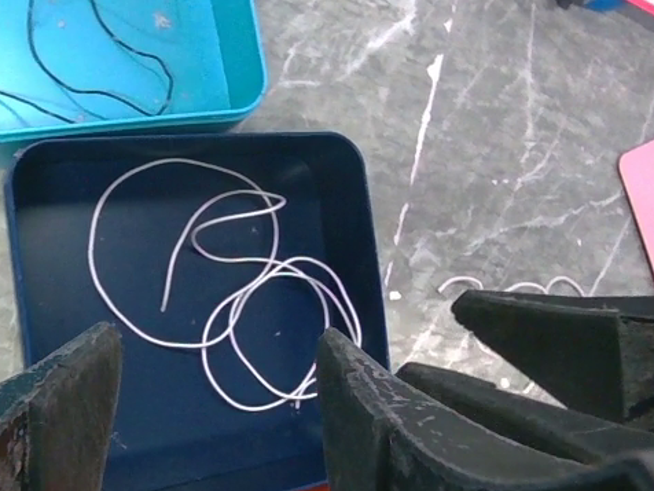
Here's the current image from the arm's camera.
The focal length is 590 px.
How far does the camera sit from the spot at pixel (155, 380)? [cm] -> Roughly 31.8 centimeters.
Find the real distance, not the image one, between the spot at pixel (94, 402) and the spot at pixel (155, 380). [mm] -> Looks like 214 millimeters.
